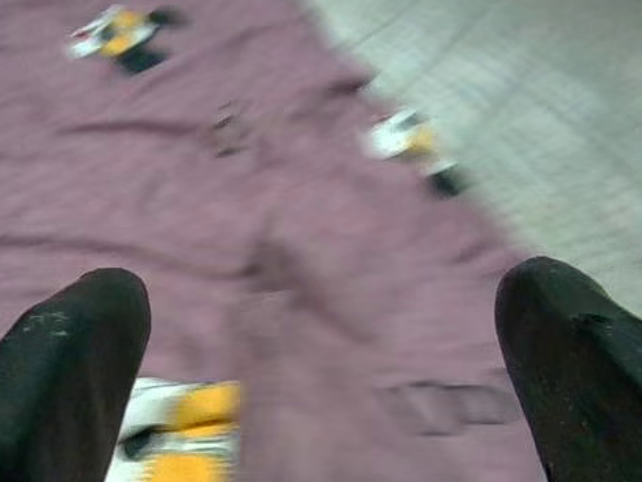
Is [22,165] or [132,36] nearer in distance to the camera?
[22,165]

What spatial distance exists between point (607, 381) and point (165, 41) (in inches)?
22.98

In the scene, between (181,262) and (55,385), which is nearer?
(55,385)

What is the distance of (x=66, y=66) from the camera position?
52.4cm

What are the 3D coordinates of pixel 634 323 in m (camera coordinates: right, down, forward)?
(0.041, 0.011, 0.074)

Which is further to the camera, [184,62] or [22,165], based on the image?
[184,62]

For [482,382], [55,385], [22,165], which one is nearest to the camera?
[55,385]

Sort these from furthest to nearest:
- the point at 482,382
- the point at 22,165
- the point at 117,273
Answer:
1. the point at 22,165
2. the point at 482,382
3. the point at 117,273

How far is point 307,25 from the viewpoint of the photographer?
0.660 metres

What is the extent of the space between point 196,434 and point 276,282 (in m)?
0.079

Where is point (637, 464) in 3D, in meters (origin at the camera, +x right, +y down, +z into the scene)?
(0.036, 0.026, 0.064)

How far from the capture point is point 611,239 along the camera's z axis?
1.417 ft

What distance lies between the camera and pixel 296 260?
26.9 centimetres

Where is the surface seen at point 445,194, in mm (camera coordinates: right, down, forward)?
(90, -33, 411)

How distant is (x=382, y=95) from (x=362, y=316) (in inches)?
14.14

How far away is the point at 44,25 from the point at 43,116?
0.189m

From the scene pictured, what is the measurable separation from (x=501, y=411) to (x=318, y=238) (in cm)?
11.3

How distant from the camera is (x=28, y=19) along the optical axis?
583 mm

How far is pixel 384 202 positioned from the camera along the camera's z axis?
0.395m

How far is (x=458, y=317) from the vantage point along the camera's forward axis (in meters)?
0.271

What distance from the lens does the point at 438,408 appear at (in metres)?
0.225

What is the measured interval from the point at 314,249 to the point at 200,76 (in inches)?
12.42

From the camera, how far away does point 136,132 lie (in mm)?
439
